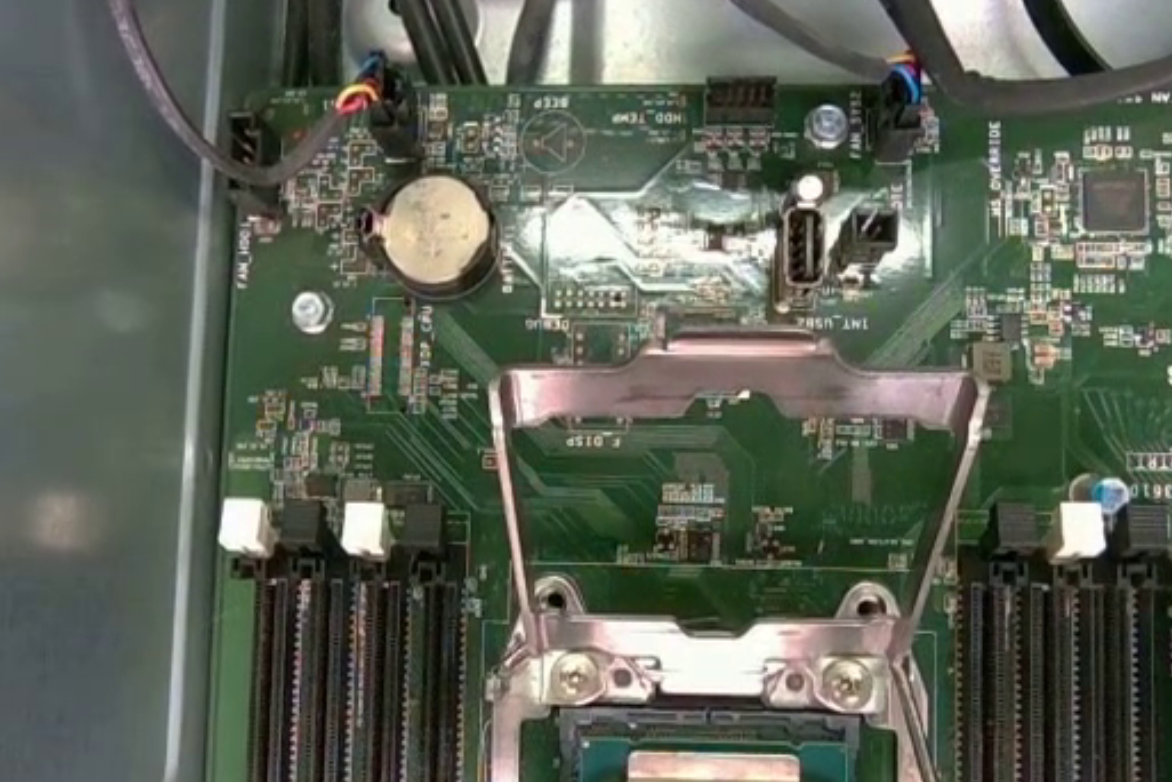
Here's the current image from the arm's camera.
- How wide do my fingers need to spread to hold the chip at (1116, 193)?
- About 12 mm.
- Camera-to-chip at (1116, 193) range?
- About 163 mm.
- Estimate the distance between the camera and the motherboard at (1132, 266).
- About 162 mm.
